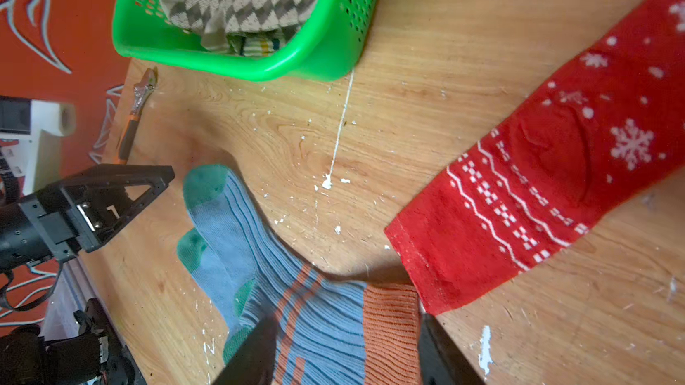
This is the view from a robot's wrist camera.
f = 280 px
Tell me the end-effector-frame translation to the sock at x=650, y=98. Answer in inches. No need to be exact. right 7in, up 2in, forward 4in
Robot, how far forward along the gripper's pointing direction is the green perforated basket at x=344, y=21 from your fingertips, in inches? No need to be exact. roughly 7in
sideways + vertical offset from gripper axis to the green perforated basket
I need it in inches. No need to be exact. left 0in, up 4in
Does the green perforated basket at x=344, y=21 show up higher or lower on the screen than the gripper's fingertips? higher
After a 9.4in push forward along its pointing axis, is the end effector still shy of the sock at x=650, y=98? no
